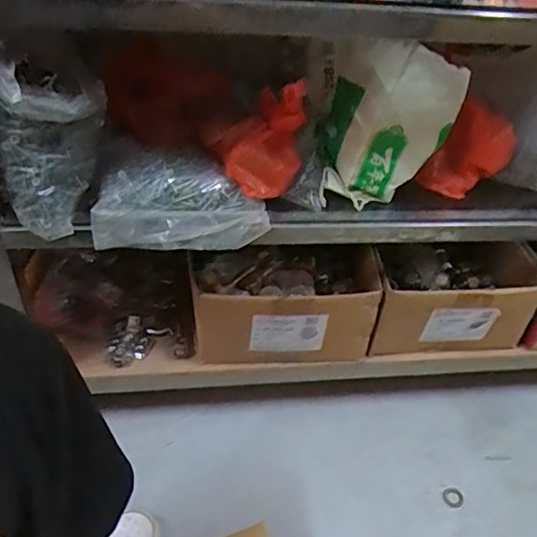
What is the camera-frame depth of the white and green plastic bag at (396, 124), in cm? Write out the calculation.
Edges: (388, 39), (388, 202)
Real size parallel to the image plane ≈ 16.9 cm
Size in the image = 202 - 39 = 163 px
Focal length ≈ 550 px
Distance = focal length * real size / size in the image = 550 * 16.9 / 163 = 57.0 cm
